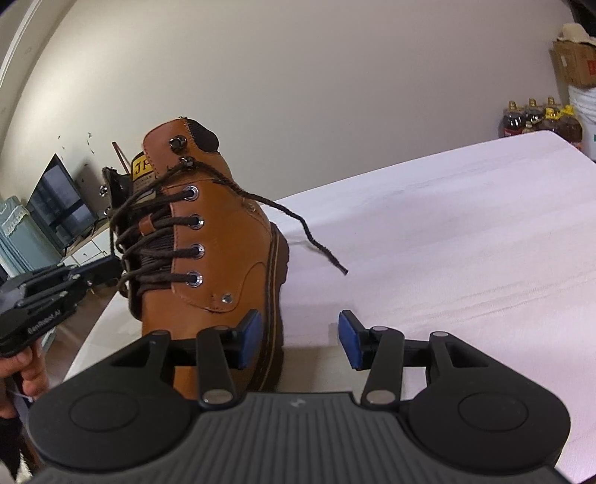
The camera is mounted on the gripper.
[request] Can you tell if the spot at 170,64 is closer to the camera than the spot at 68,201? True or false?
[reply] True.
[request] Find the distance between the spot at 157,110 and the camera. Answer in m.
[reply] The camera is 1.50 meters from the spot at 157,110.
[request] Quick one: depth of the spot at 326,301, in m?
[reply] The depth is 0.23 meters.
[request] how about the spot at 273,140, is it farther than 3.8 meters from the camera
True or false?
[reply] False.
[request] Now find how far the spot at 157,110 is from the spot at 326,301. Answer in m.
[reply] ~1.90 meters
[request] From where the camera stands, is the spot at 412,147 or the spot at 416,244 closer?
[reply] Closer: the spot at 416,244
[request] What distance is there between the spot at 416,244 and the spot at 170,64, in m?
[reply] It comes to 1.84 meters.
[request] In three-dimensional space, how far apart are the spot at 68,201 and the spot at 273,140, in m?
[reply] Best guess: 2.08 meters.
